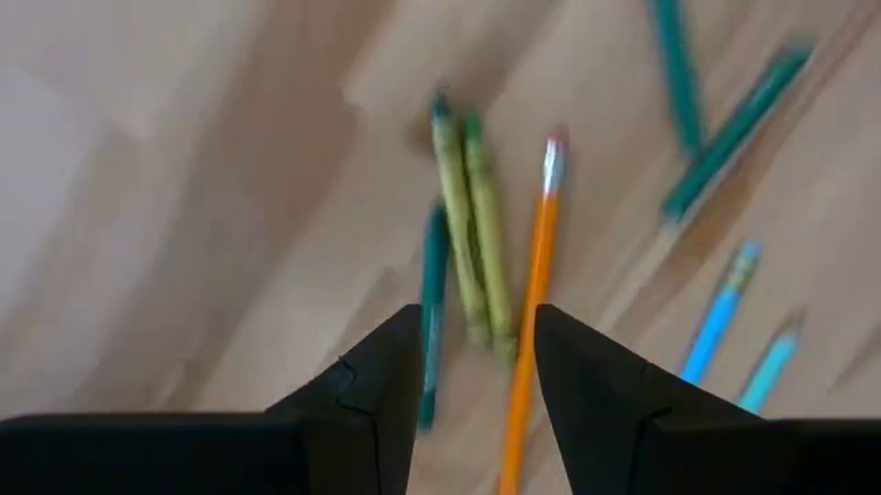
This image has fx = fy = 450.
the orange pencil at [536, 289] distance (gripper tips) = 6.3 centimetres
